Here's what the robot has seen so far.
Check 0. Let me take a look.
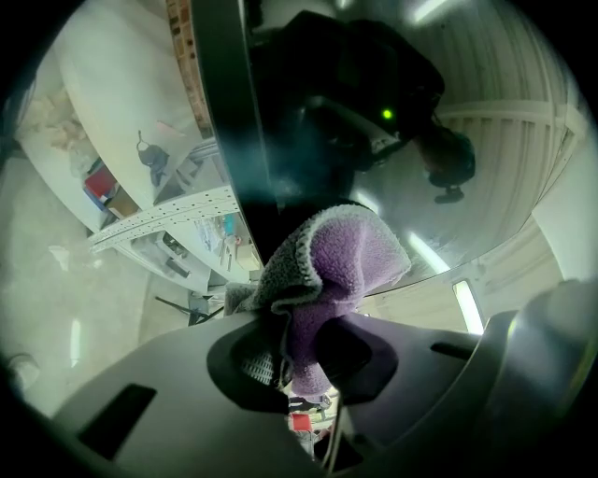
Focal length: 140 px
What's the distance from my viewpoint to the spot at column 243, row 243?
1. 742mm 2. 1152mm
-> 2.
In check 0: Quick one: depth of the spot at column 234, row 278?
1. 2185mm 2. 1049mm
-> 2.
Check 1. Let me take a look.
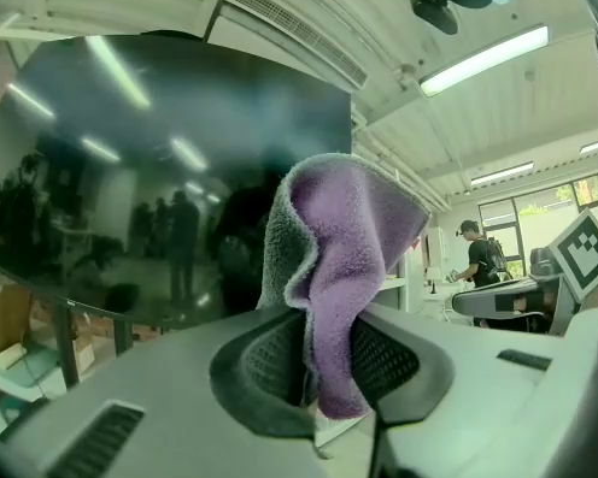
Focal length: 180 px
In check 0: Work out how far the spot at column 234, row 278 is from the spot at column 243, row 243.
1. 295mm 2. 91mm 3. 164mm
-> 1.
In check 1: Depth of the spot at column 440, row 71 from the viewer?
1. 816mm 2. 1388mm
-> 1.
